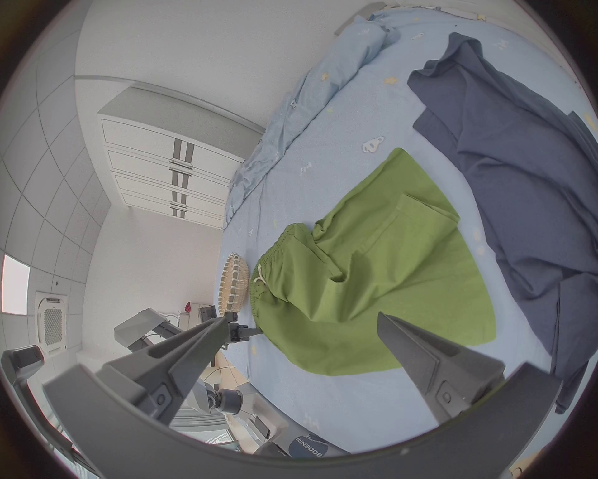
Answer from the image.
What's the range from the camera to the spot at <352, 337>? approx. 0.21 metres
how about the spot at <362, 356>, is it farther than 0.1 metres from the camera yep
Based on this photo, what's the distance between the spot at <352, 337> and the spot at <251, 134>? approx. 1.83 metres
